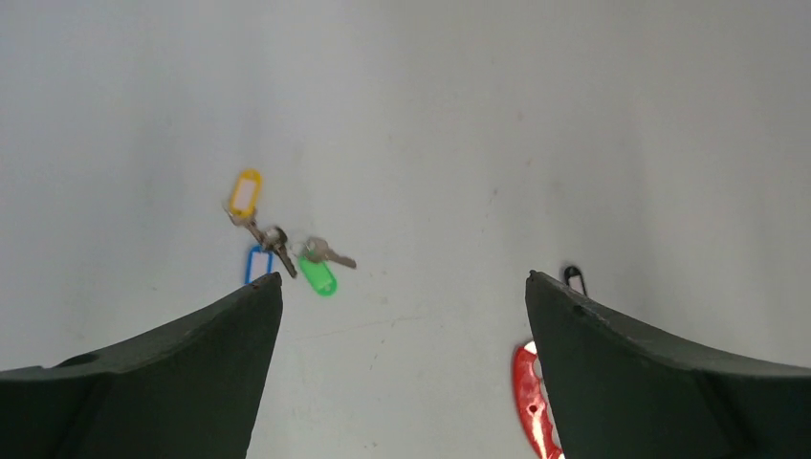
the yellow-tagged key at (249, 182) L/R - left
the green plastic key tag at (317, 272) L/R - left
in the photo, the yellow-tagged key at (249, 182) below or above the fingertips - above
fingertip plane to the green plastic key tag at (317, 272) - 5.7 in
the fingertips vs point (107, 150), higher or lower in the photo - lower
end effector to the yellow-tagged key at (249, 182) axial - 8.4 in
